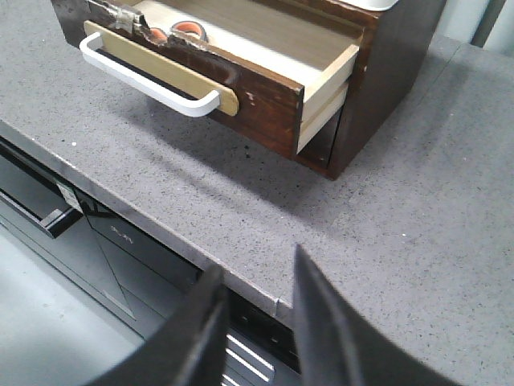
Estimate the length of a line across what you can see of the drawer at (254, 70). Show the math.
Real size ≈ 26.7 cm
Endpoints: (90, 20), (344, 98)
Size in pixels = √((344 - 90)² + (98 - 20)²) = 266 px
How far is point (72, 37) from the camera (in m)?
0.45
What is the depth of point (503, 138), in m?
0.55
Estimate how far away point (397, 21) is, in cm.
37.4
